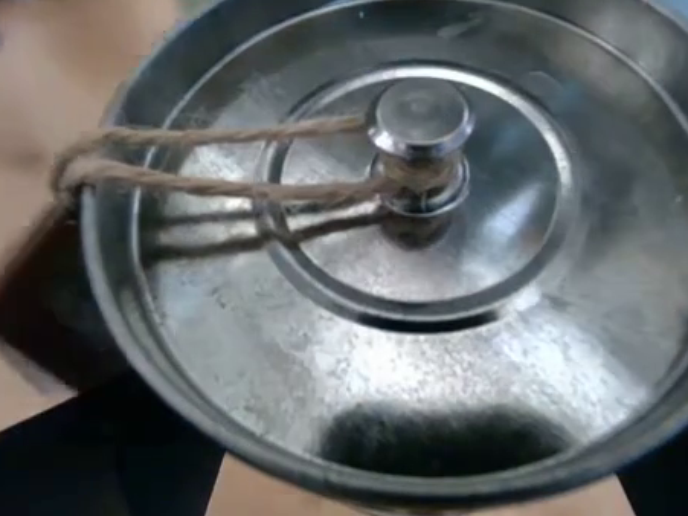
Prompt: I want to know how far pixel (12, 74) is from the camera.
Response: Pixel (12, 74) sits 0.446 meters from the camera.

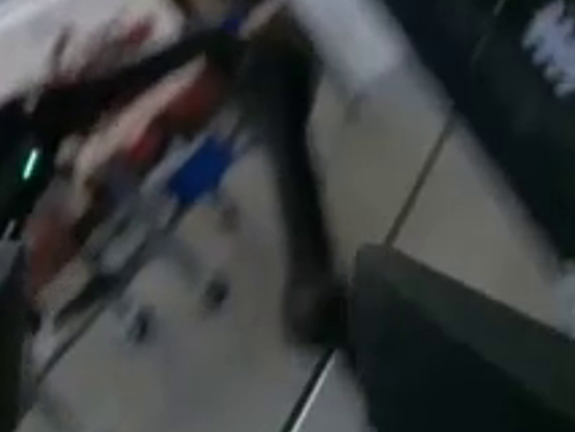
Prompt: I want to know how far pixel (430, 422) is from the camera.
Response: Pixel (430, 422) sits 0.092 meters from the camera.

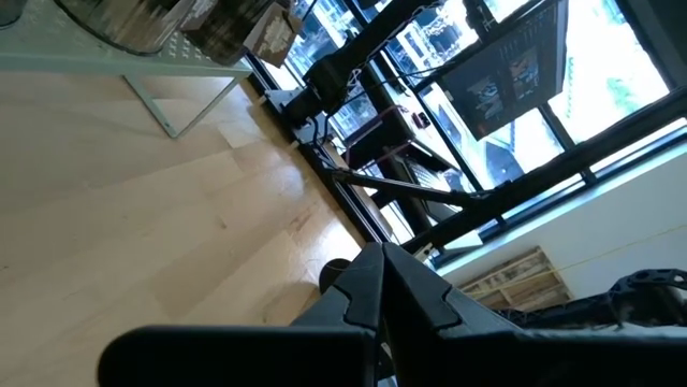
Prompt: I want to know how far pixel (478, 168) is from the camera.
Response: Pixel (478, 168) sits 3.281 meters from the camera.

